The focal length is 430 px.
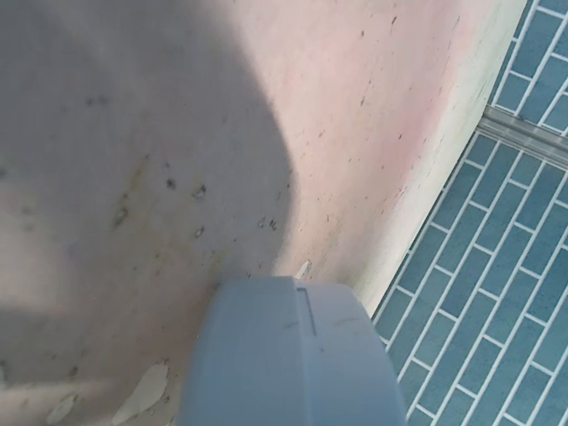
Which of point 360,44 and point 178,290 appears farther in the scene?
point 360,44

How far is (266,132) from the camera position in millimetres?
111

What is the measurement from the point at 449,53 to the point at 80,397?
26.2cm

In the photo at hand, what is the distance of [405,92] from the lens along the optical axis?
0.722 feet

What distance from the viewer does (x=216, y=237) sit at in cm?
11.1

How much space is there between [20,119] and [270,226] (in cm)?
9.2

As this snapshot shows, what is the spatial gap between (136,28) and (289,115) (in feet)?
0.192

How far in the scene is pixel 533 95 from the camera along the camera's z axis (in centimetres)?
66.8

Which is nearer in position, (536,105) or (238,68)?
(238,68)

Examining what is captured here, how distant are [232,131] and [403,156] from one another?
0.216 meters

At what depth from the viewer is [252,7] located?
86 millimetres

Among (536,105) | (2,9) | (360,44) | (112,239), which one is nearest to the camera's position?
(2,9)

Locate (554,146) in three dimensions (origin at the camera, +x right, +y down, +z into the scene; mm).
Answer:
(445, -97, 713)

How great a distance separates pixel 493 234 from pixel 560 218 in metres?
0.105

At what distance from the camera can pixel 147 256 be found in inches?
3.51

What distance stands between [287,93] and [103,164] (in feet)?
0.183

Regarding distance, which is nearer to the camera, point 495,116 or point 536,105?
point 536,105

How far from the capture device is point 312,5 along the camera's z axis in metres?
0.104

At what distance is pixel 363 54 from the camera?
147mm

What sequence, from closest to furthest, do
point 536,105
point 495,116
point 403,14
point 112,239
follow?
point 112,239, point 403,14, point 536,105, point 495,116

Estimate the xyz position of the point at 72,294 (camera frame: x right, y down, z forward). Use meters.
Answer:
(-0.037, 0.014, 0.074)

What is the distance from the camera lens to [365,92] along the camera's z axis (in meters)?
0.166

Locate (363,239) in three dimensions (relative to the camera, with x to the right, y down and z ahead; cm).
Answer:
(5.8, 2.0, 30.8)
